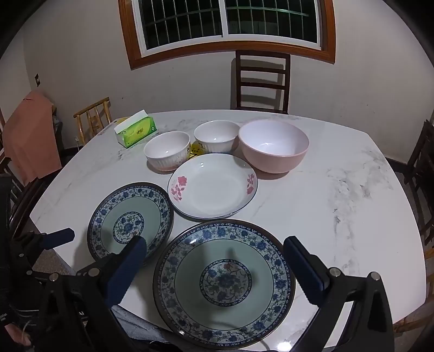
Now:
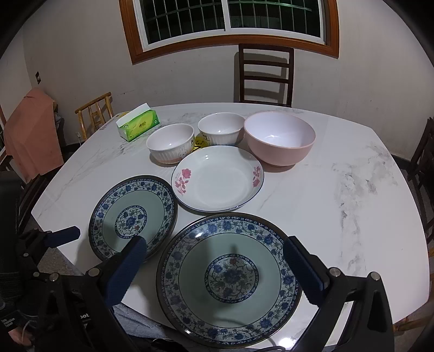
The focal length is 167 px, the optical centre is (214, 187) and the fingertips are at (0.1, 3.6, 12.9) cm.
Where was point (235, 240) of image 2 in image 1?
[229, 245]
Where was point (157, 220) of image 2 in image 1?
[154, 226]
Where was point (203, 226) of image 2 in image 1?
[198, 232]
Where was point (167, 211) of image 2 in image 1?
[164, 218]
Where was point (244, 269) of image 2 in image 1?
[238, 274]
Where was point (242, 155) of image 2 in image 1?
[237, 163]
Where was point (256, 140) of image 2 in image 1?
[250, 149]
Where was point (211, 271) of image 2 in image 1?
[206, 275]
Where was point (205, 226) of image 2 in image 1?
[200, 233]
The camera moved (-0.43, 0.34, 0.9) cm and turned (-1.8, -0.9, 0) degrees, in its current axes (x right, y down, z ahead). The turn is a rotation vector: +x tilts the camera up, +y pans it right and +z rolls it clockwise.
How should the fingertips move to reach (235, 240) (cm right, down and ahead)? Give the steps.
Same point in image 1: (229, 245)
Lens distortion: small
Corrected for the turn = (229, 245) rotated by (1.8, 0.9, 0) degrees = (231, 239)
Parallax in x = 231 - 235 = -4 px, too small to triangulate
Depth: about 23.7 cm
Right of the camera: about 3.2 cm
Down from the camera: about 7.8 cm
Offset = (right, down, depth) - fingertips = (3.2, 7.8, 23.7) - (0.1, 3.6, 12.9) = (3.1, 4.2, 10.8) cm
If I closed now, would that point be between the fingertips? no
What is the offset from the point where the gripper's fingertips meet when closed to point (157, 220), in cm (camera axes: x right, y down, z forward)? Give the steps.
Same point in image 1: (154, 226)
Lens distortion: small
Corrected for the turn = (154, 226) rotated by (1.8, 0.9, 0) degrees = (157, 220)
Parallax in x = 157 - 157 = 0 px, too small to triangulate
Depth: about 27.5 cm
Right of the camera: about -9.9 cm
Down from the camera: about 5.7 cm
Offset = (right, down, depth) - fingertips = (-9.9, 5.7, 27.5) - (0.1, 3.6, 12.9) = (-10.0, 2.1, 14.6) cm
If I closed now, would that point be between the fingertips? no
